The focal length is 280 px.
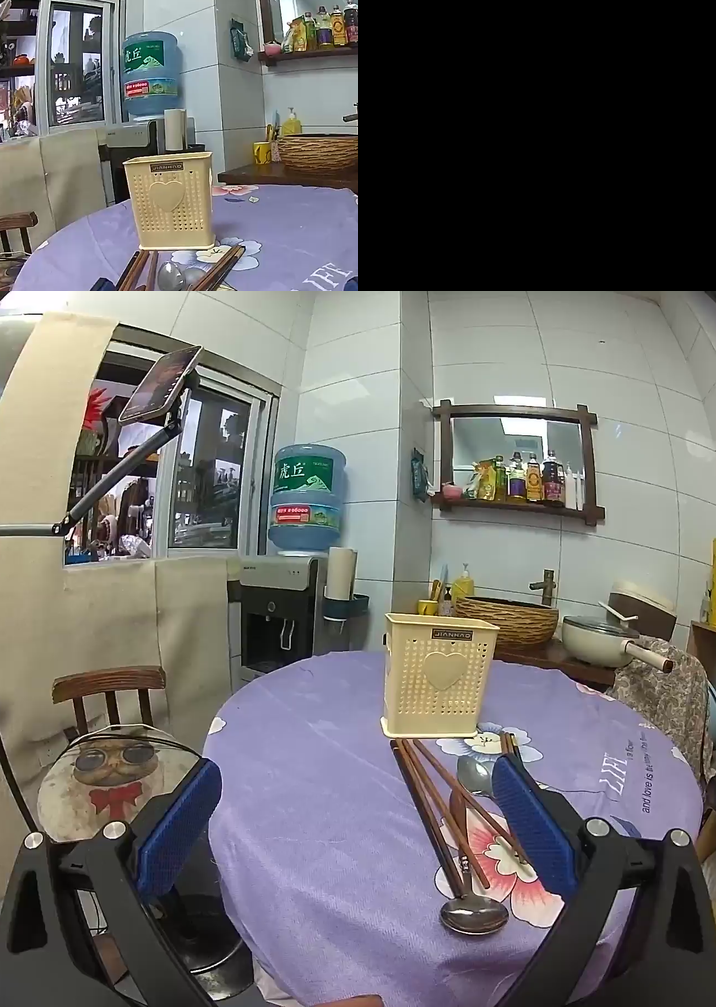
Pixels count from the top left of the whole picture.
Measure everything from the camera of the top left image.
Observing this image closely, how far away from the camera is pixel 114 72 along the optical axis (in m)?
1.450

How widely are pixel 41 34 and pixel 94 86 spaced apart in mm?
428

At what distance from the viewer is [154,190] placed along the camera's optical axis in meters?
0.450

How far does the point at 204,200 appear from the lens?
43.8 cm

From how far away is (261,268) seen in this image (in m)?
0.350

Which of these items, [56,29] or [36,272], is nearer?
[36,272]

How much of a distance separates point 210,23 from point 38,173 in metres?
1.005

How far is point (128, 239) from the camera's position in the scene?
1.712ft

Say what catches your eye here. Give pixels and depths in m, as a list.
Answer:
- woven basin (322,152): 0.906 m
- cream perforated utensil holder (174,207): 0.448 m

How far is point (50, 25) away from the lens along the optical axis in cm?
119.3

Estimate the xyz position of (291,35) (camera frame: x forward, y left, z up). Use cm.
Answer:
(127.5, -53.6, 58.6)

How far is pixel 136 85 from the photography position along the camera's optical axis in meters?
1.229

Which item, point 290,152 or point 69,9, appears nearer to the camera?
point 290,152

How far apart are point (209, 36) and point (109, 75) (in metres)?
0.548

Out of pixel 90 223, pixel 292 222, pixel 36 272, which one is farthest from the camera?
pixel 90 223

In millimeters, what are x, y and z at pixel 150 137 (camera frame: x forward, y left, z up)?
(1143, 117, 34)

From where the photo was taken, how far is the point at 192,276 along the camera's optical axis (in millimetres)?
347

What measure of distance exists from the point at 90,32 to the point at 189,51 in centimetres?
56.3
